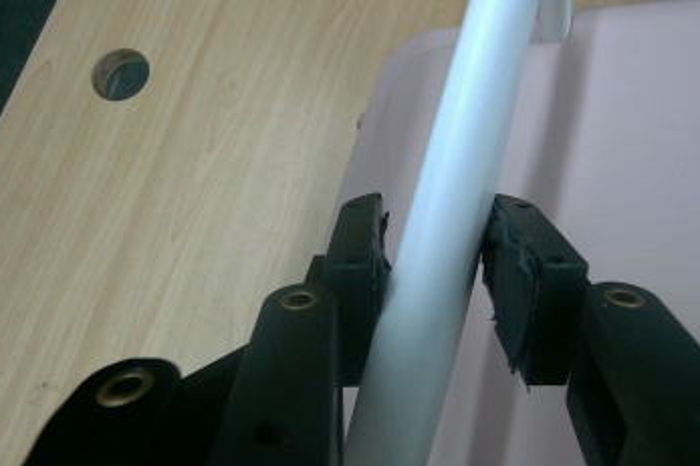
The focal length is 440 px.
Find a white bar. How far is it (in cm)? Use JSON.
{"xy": [418, 329], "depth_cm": 8.9}
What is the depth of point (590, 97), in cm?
20.5
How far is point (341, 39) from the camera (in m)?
0.37
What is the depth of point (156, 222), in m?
0.34
